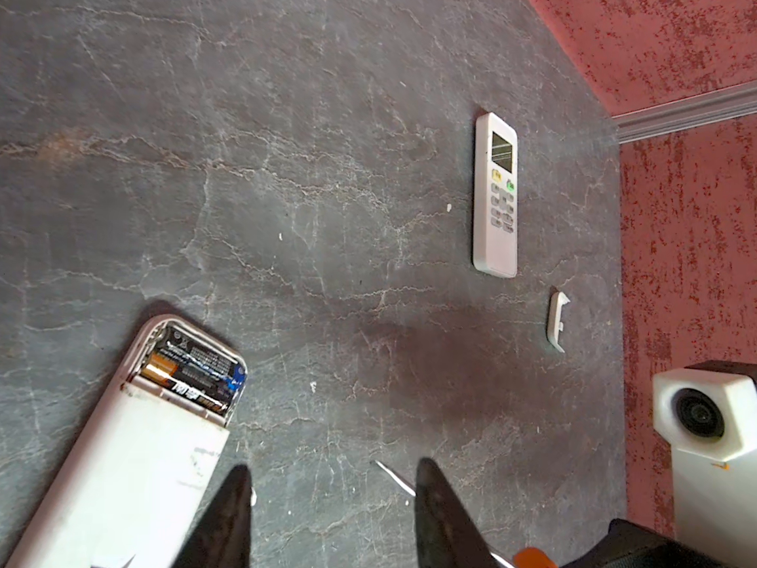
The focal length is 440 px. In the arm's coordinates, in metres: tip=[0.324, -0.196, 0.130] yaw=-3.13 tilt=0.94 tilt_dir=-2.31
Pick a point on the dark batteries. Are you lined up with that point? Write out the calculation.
Dark batteries: at (196, 370)
Spot straight below the gripper: (141, 411)
Error right in the image ≈ 0.024 m
Error up in the image ≈ 0.012 m
Image right, in the arm's axes = (cos(yaw), sin(yaw)) = (cos(-3.13), sin(-3.13)) = (-1.000, -0.012)
Image up, in the arm's axes = (-sin(yaw), cos(yaw)) = (0.012, -1.000)
Move = error right × image right + error up × image up = 0.024 × (-1.000, -0.012) + 0.012 × (0.012, -1.000) = (-0.024, -0.012) m
Target = tip + move = (0.324, -0.196) + (-0.024, -0.012) = (0.300, -0.208) m
Distance to move = √((-0.024)² + (-0.012)²) = 0.027 m
Lined up (within 0.02 m)? 0.027 ≥ 0.02, so no
